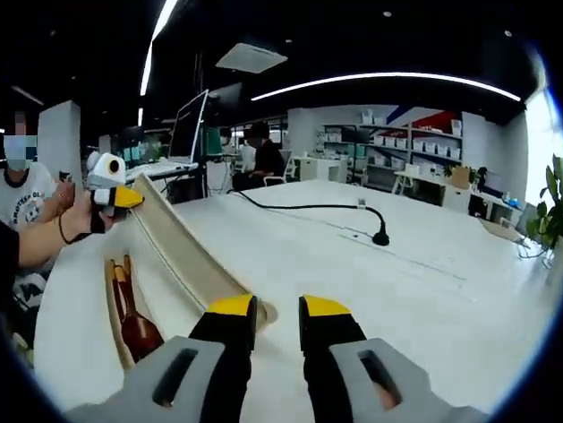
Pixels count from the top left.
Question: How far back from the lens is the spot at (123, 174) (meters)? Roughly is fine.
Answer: Looks like 0.25 m.

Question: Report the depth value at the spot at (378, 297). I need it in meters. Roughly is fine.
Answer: Its depth is about 0.20 m.

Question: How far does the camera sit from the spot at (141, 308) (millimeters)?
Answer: Roughly 152 mm.

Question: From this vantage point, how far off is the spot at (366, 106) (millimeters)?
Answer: About 4159 mm from the camera.

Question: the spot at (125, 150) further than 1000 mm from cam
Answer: Yes.

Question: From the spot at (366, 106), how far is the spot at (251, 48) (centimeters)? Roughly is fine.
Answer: I get 353 cm.

